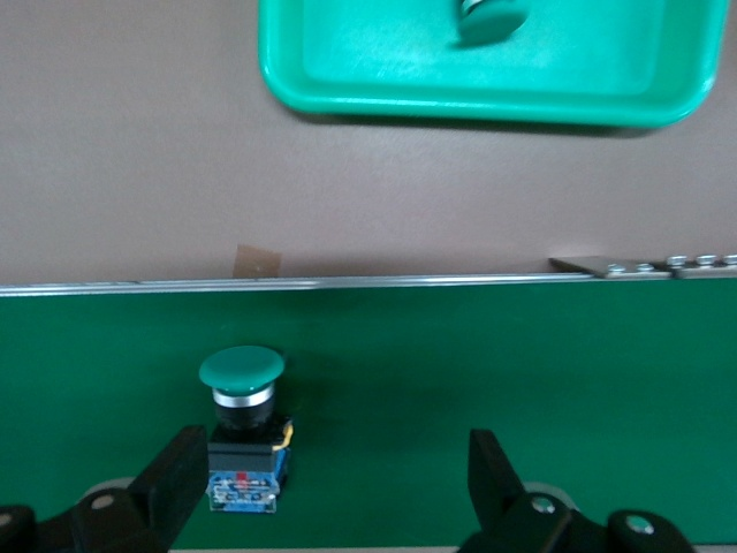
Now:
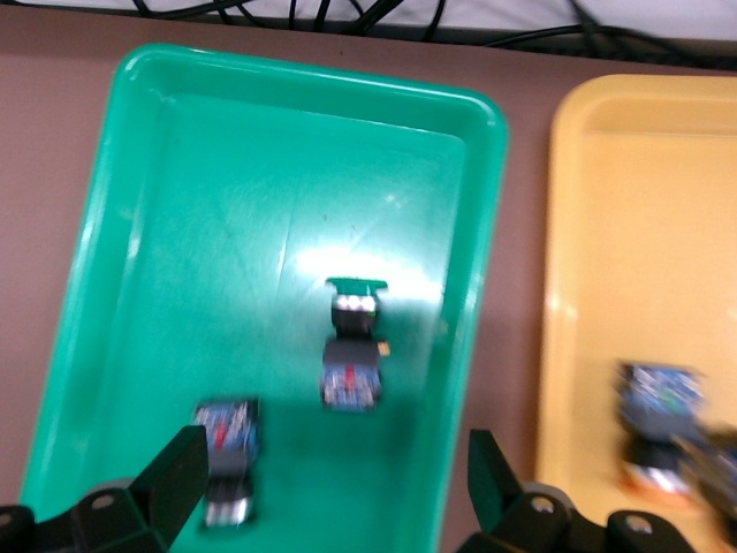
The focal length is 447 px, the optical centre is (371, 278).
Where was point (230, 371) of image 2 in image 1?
out of view
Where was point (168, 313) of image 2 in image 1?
out of view
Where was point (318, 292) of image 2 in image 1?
out of view
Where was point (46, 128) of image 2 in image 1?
out of view
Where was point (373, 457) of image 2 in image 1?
out of view
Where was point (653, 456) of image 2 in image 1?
out of view
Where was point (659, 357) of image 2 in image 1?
out of view
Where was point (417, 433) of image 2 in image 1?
out of view
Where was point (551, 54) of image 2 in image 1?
out of view
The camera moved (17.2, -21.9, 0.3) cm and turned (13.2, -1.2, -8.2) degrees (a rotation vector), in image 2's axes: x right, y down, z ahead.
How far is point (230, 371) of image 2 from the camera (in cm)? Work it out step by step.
Same point in image 1: out of view, so can't triangulate
Depth by eye ≈ 29.0 cm
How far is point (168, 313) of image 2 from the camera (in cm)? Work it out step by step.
Same point in image 1: out of view, so can't triangulate
Depth by eye ≈ 29.4 cm
